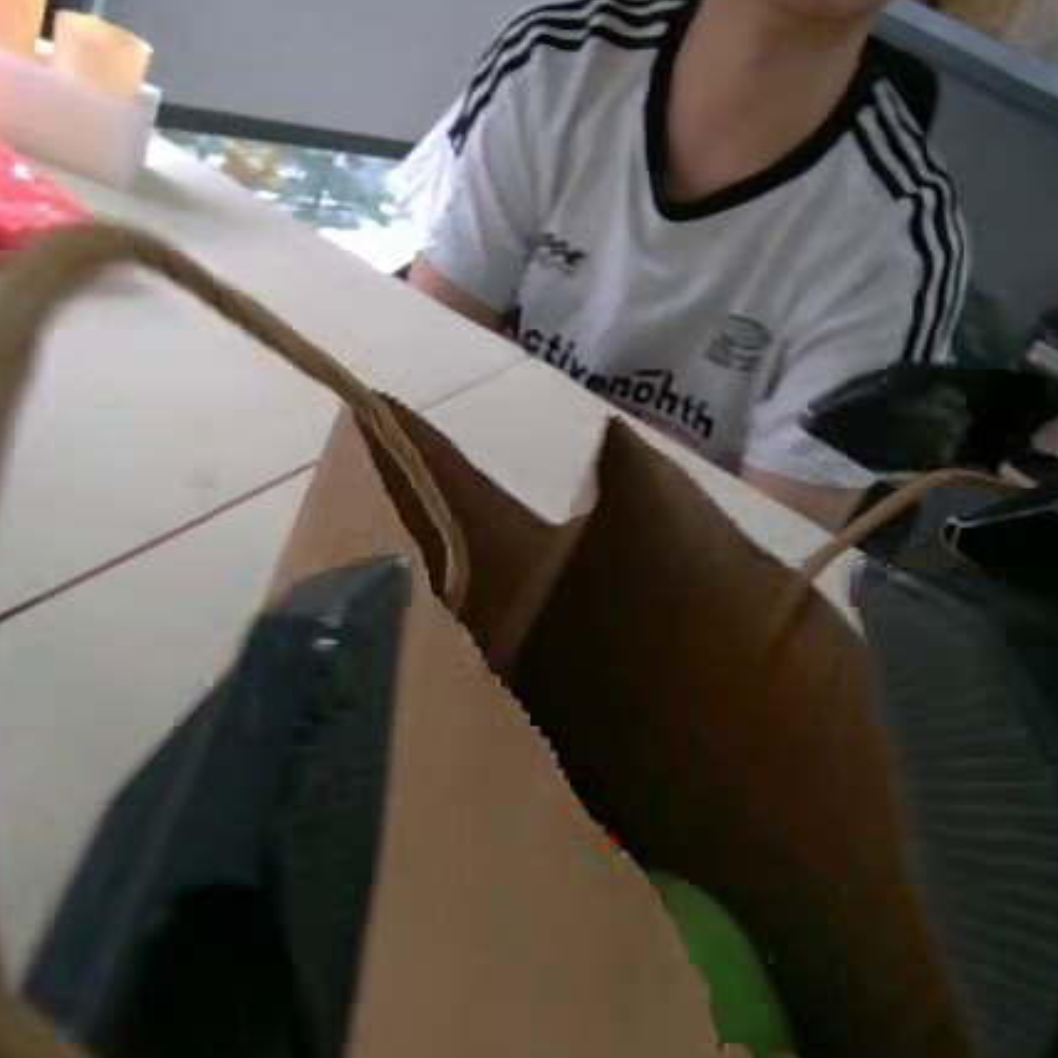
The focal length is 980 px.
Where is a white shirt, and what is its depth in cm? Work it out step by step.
Pixel: (719, 310)
Edges: (474, 76), (947, 346)
Size in pixels = √((947 − 474)² + (346 − 76)²) = 545 px
True size ≈ 43.5 cm
Distance = focal length × true size ÷ size in pixels = 980 × 43.5 ÷ 545 = 78.2 cm
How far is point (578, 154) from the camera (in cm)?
79.0
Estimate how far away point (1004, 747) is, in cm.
7.2
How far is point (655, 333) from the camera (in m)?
0.82
